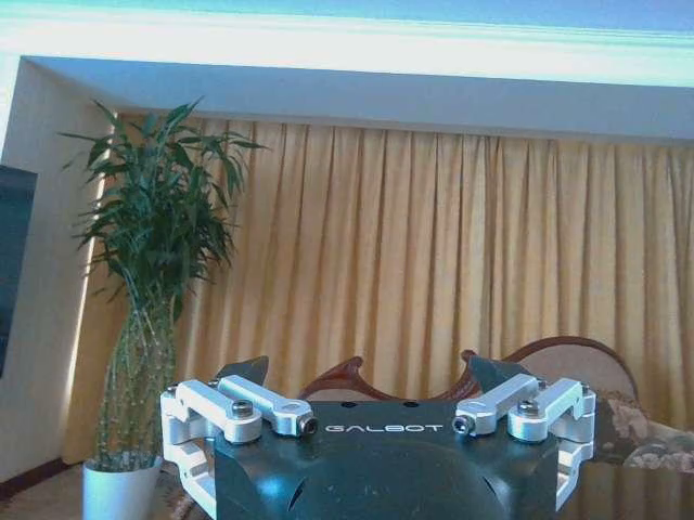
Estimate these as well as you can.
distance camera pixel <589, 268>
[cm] Maybe 269.5 cm.
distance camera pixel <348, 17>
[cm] Maybe 203.9 cm.
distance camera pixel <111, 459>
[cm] Maybe 198.7 cm.
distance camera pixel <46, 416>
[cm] Maybe 249.6 cm.
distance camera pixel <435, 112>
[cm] Maybe 244.7 cm.
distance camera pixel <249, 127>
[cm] Maybe 289.2 cm.
